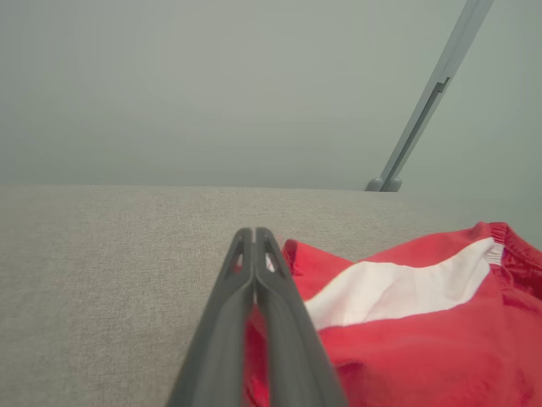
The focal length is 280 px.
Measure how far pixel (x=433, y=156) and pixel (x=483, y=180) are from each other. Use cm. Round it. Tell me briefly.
26 cm or so.
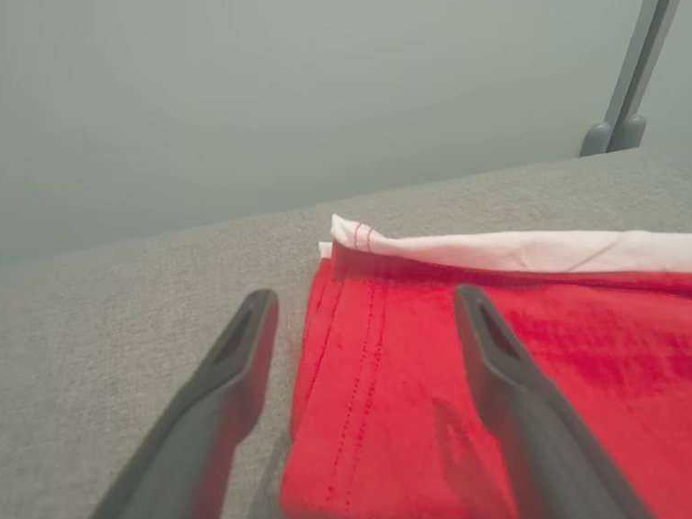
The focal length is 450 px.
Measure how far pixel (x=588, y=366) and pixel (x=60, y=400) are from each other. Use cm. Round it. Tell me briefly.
19 cm or so.
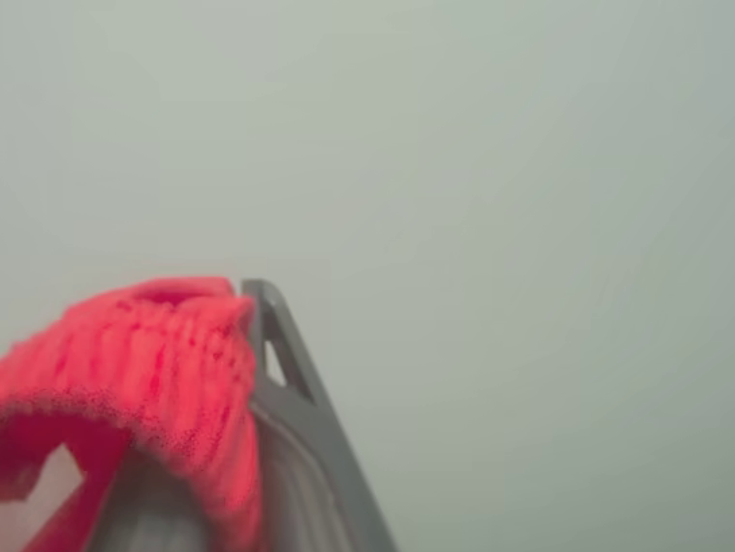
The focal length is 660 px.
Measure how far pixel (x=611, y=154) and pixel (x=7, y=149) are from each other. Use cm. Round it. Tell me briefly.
49 cm or so.
